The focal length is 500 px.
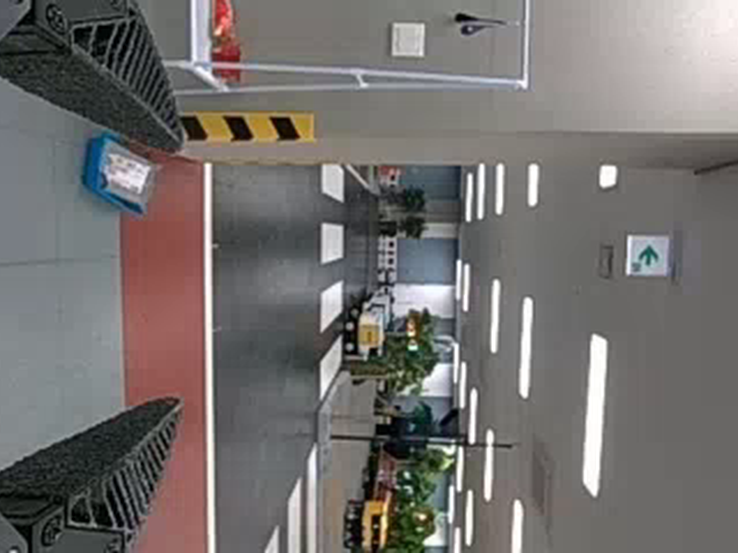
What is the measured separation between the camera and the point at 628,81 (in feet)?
5.939

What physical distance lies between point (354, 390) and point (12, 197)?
8.249m

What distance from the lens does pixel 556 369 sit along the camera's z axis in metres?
4.994

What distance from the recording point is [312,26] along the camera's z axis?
1917 millimetres

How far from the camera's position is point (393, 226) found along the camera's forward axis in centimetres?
1392.4

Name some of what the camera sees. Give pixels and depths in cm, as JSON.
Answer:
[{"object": "small white sign", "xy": [646, 256], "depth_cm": 274.8}]

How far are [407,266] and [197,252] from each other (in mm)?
11289

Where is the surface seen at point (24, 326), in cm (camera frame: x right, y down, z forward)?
(-107.0, 15.4, 155.9)

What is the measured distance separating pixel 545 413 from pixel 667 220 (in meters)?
3.051

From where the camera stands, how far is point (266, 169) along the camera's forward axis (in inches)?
162.52

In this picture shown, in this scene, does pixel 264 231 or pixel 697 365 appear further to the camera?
pixel 264 231

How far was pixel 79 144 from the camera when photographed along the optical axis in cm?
179.7

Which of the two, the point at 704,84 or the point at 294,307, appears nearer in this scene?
the point at 704,84

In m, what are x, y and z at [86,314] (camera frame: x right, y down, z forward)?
(-1.044, 0.141, 1.857)

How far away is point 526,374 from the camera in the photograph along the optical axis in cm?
617.3

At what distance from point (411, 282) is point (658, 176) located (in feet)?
35.943

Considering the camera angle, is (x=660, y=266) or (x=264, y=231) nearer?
(x=660, y=266)

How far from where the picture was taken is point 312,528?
6223 millimetres
